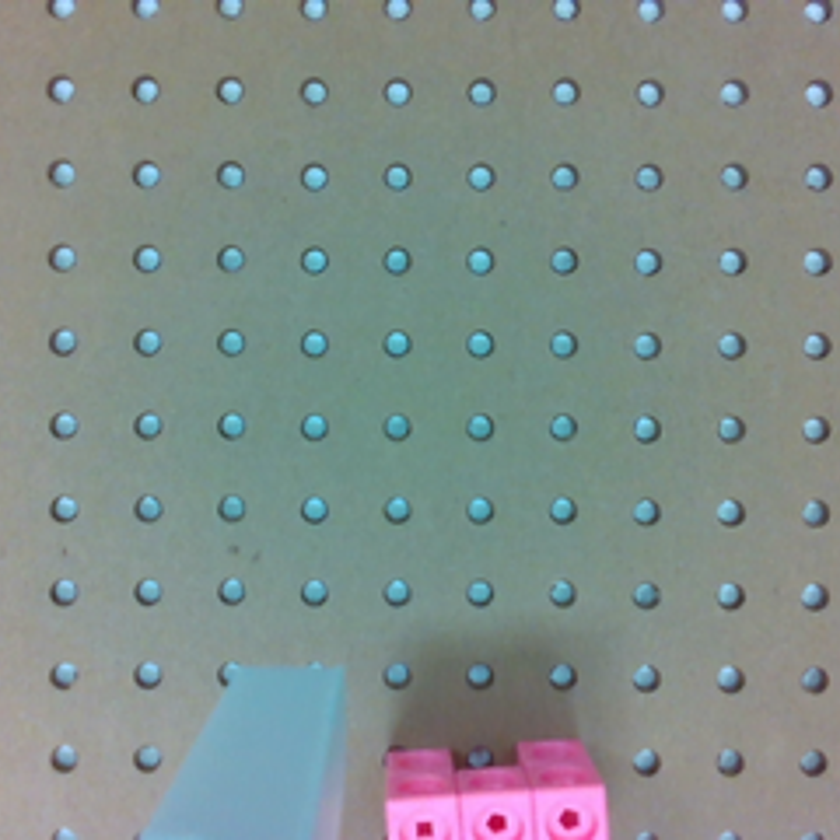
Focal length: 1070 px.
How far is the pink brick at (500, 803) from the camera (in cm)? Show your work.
Actual span ≈ 1.9 cm
Edge pixels: (460, 803), (533, 803)
Span in the image = 533 - 460 = 73 px
Depth = focal length * actual span / span in the image = 1070 * 1.9 / 73 = 27.8 cm
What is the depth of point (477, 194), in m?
0.319
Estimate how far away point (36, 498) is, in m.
0.321
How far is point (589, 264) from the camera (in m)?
0.320
